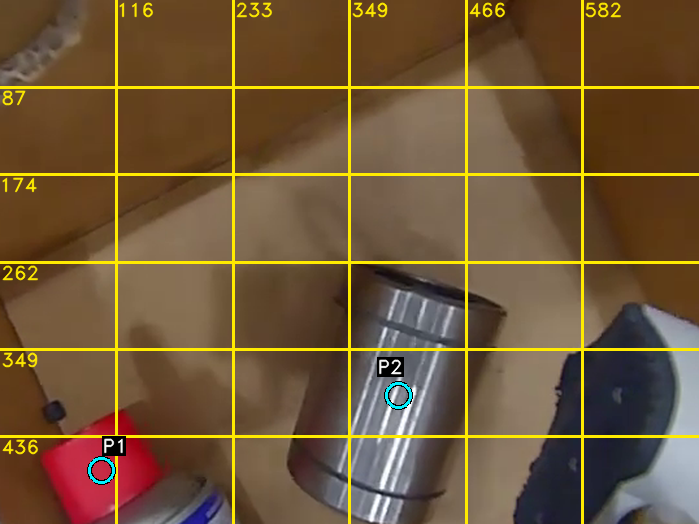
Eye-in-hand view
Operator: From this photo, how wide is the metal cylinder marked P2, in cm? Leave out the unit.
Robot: 4.6
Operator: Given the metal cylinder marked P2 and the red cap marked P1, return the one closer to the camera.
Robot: metal cylinder
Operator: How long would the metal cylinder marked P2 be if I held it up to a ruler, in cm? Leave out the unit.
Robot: 7.1
